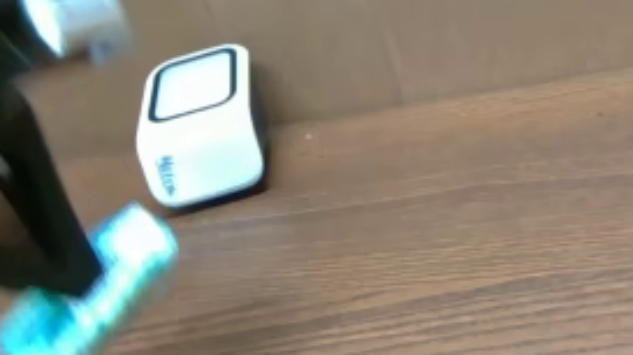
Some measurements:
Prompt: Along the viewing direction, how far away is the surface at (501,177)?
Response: About 496 millimetres

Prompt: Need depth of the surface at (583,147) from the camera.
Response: About 495 millimetres

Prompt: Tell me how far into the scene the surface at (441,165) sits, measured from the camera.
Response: About 534 millimetres

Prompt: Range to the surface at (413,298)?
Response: About 415 millimetres

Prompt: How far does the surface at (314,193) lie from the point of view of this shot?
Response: About 559 millimetres

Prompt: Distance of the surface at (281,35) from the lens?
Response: About 655 millimetres

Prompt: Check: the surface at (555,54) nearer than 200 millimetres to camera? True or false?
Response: False

